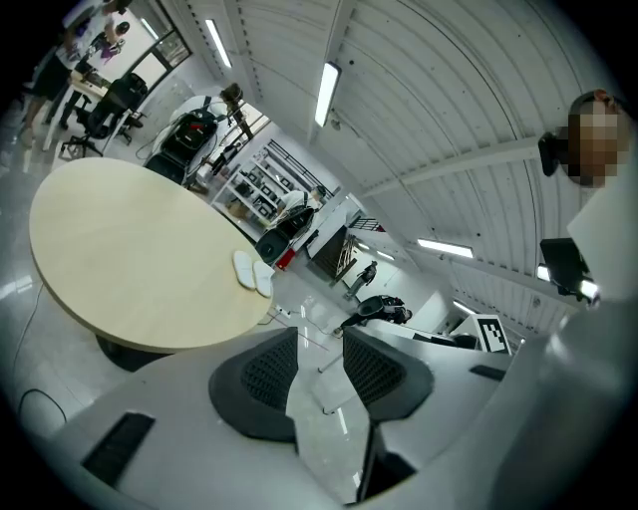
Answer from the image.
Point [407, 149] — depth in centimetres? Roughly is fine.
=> 183
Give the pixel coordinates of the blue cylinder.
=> can't see any blue cylinder
